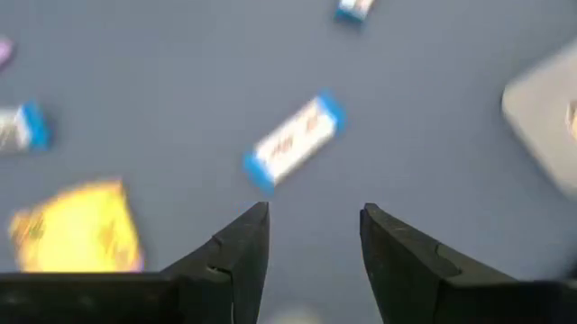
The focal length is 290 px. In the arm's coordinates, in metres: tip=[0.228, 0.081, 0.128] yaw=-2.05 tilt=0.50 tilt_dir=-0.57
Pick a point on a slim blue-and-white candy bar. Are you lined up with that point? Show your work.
Slim blue-and-white candy bar: at (283, 149)
Spot straight below the gripper: (294, 207)
Offset right in the picture: about -0.009 m
Offset up in the picture: about 0.048 m
Picture right, in the arm's axes = (cos(yaw), sin(yaw)) = (cos(-2.05), sin(-2.05)) = (-0.461, -0.887)
Picture up, in the arm's axes = (-sin(yaw), cos(yaw)) = (0.887, -0.461)
Move = offset right * picture right + offset up * picture up = -0.009 * (-0.461, -0.887) + 0.048 * (0.887, -0.461) = (0.047, -0.014) m
Target = tip + move = (0.228, 0.081) + (0.047, -0.014) = (0.275, 0.067) m
Distance to move = sqrt(0.047^2 + (-0.014)^2) = 0.049 m
Lined up (within 0.02 m)? 0.049 >= 0.02, so no
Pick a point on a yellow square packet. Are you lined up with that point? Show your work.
Yellow square packet: at (73, 234)
Spot straight below the gripper: (294, 207)
Offset right in the picture: about -0.166 m
Offset up in the picture: about -0.021 m
Picture right, in the arm's axes = (cos(yaw), sin(yaw)) = (cos(-2.05), sin(-2.05)) = (-0.461, -0.887)
Picture up, in the arm's axes = (-sin(yaw), cos(yaw)) = (0.887, -0.461)
Move = offset right * picture right + offset up * picture up = -0.166 * (-0.461, -0.887) + (-0.021) * (0.887, -0.461) = (0.058, 0.157) m
Target = tip + move = (0.228, 0.081) + (0.058, 0.157) = (0.286, 0.238) m
Distance to move = sqrt(0.058^2 + 0.157^2) = 0.167 m
Lined up (within 0.02 m)? 0.167 >= 0.02, so no
